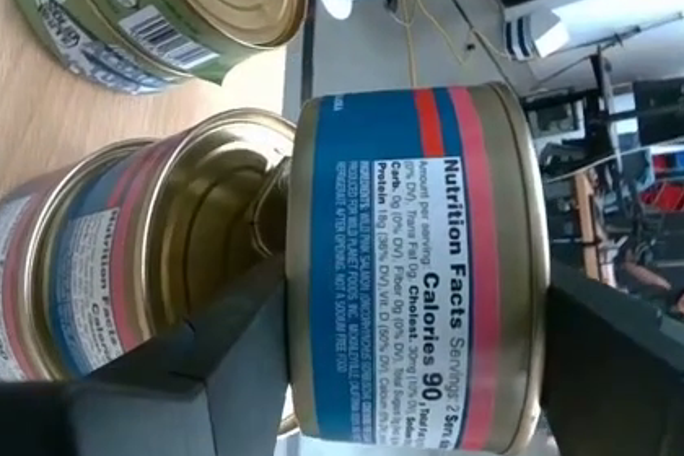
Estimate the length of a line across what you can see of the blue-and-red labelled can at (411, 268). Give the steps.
True span ~ 4.4 cm
Opposite edges: (287, 268), (548, 268)
Apparent span = 548 - 287 = 261 px
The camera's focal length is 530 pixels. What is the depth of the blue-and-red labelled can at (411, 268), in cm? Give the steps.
Distance from the camera = focal length * true span / apparent span = 530 * 4.4 / 261 = 8.9 cm
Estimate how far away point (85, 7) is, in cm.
16.5
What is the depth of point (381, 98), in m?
0.11
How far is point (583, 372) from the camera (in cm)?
7.7
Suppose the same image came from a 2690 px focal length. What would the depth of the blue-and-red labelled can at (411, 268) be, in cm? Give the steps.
Distance from the camera = focal length * true span / apparent span = 2690 * 4.4 / 261 = 45.3 cm
